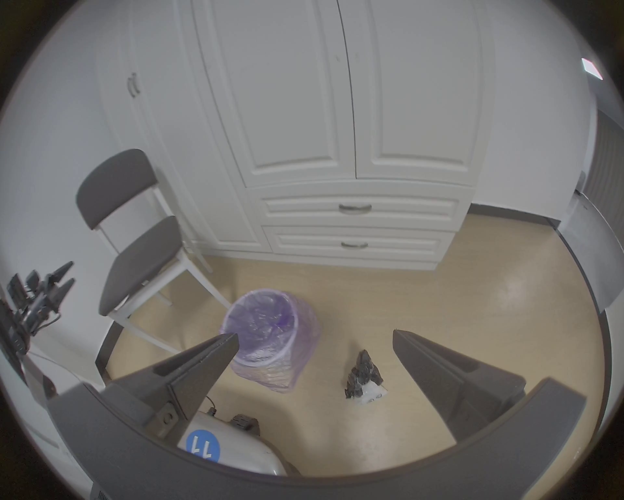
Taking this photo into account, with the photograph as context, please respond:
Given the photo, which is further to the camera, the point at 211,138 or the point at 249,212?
the point at 249,212

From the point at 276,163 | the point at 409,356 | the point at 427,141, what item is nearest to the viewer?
the point at 409,356

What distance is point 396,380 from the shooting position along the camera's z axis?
0.444 metres

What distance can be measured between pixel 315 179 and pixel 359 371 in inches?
23.15

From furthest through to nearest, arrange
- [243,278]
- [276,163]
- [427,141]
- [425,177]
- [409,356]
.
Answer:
[243,278]
[276,163]
[425,177]
[427,141]
[409,356]

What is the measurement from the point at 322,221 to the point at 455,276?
69.6cm

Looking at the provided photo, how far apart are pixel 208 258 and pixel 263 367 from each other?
934 millimetres

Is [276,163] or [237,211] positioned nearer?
[276,163]

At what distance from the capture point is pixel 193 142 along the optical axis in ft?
1.558

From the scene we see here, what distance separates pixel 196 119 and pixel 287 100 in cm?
33.5

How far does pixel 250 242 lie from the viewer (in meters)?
0.832

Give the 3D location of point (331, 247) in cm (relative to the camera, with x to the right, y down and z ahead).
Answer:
(8.5, -1.2, 73.4)

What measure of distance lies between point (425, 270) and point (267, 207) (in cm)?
77.0

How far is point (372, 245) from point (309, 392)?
1.959ft

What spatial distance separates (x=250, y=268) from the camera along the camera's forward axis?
0.911 m

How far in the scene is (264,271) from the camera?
2.902 ft

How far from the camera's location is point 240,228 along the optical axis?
2.520 feet

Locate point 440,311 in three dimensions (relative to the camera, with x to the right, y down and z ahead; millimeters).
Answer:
(530, 253, 570)

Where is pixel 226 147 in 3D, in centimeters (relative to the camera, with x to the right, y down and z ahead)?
(-29.5, -35.0, 48.3)

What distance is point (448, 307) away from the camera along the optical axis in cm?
57.3

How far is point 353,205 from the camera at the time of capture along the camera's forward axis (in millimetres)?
550

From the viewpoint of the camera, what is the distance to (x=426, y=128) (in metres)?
0.326
